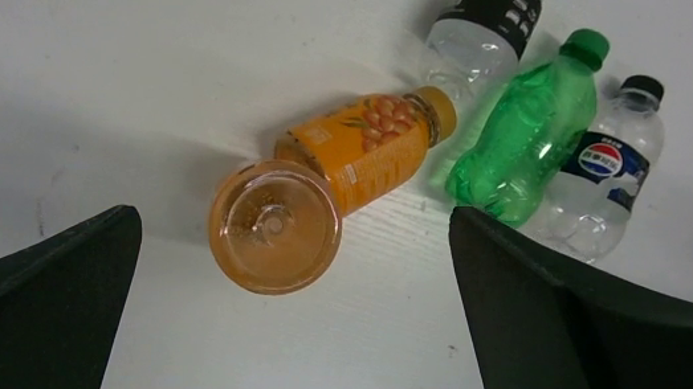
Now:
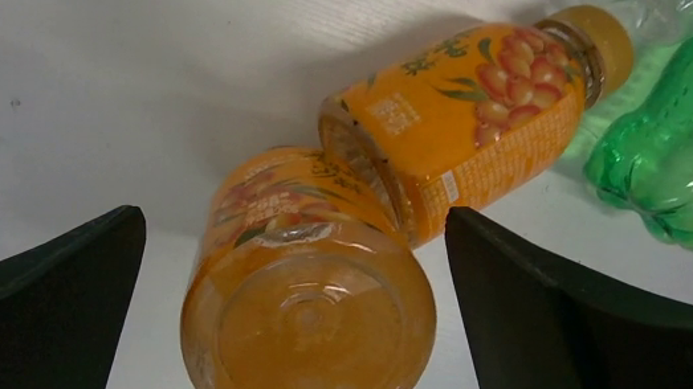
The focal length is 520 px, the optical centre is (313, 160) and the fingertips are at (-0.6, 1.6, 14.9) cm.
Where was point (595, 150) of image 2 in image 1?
[450, 176]
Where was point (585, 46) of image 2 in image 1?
[426, 106]
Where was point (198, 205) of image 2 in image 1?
[194, 218]
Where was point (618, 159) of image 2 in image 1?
[463, 181]
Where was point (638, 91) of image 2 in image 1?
[471, 143]
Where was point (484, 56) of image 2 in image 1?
[366, 106]
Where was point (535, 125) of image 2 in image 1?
[397, 142]
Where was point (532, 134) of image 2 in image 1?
[395, 147]
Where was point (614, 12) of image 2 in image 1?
[443, 89]
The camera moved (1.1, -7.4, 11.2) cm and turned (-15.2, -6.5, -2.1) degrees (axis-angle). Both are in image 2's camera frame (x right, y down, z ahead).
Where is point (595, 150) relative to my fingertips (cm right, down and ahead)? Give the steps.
In image 1: (450, 176)
Lens distortion: small
With the camera's turn undone = (450, 176) rotated by (15.2, 6.5, 2.1) degrees = (522, 40)
Shift in y = 40 - 150 = -110 px
Pixels from centre = 40 - 160 = -120 px
Depth = (focal length * move down - pixels from centre * move ahead) / shift = (520 * (-7.4) - (-120) * 11.2) / (-110) = (-3848 - (-1344)) / (-110) = -2504 / (-110) = 22.8 cm
Right of the camera = (x - centre x) * depth / focal length = (595 - 313) * 22.8 / 520 = 12.4 cm
Down from the camera = (y - centre y) * depth / focal length = (150 - 160) * 22.8 / 520 = -0.4 cm
Offset = (right, down, depth) - fingertips = (12.4, -0.4, 22.8) - (-0.6, 1.6, 14.9) = (13.0, -2.0, 7.9) cm
Between the fingers? no
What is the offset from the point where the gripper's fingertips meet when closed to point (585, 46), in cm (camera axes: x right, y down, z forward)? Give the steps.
In image 1: (426, 106)
Lens distortion: small
With the camera's turn undone = (426, 106) rotated by (15.2, 6.5, 2.1) degrees = (505, -40)
Shift in y = -40 - 46 = -86 px
Pixels from centre = -40 - 160 = -200 px
Depth = (focal length * move down - pixels from centre * move ahead) / shift = (520 * (-7.4) - (-200) * 11.2) / (-86) = (-3848 - (-2240)) / (-86) = -1608 / (-86) = 18.7 cm
Right of the camera = (x - centre x) * depth / focal length = (585 - 313) * 18.7 / 520 = 9.8 cm
Down from the camera = (y - centre y) * depth / focal length = (46 - 160) * 18.7 / 520 = -4.1 cm
Offset = (right, down, depth) - fingertips = (9.8, -4.1, 18.7) - (-0.6, 1.6, 14.9) = (10.4, -5.7, 3.8) cm
Between the fingers? no
